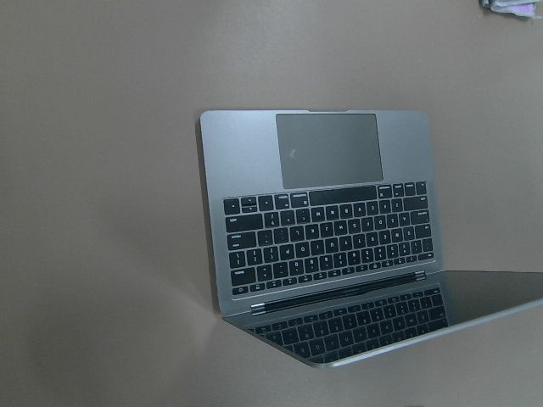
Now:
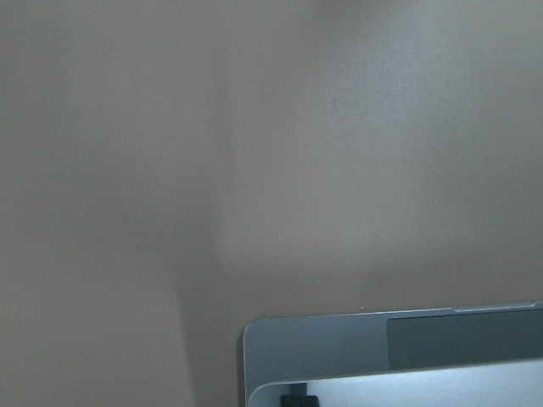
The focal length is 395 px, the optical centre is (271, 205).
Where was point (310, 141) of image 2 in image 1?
[230, 14]
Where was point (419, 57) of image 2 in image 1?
out of view
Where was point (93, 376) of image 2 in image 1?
[111, 140]
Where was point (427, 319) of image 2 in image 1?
[296, 115]
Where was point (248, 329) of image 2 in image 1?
[201, 115]
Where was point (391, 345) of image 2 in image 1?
[278, 127]
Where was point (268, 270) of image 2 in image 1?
[210, 86]
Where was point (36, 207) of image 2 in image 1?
[61, 36]
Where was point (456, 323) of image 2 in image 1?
[310, 118]
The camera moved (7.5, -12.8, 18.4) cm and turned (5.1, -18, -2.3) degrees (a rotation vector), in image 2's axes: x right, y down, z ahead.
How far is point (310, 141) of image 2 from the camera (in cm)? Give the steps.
In image 1: (230, 14)
Lens distortion: small
Without the rotation = (230, 14) rotated by (-5.1, 18, 2.3) degrees = (362, 54)
Disparity in y = 54 - 141 = -87 px
Pixels from centre = 54 - 205 = -151 px
Depth = (focal length * move down - pixels from centre * move ahead) / disparity = (395 * (-12.8) - (-151) * 18.4) / (-87) = (-5056 - (-2778.4)) / (-87) = -2277.6 / (-87) = 26.2 cm
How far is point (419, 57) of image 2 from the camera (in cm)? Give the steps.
In image 1: out of view, so can't triangulate
Estimated depth ~ 27.1 cm
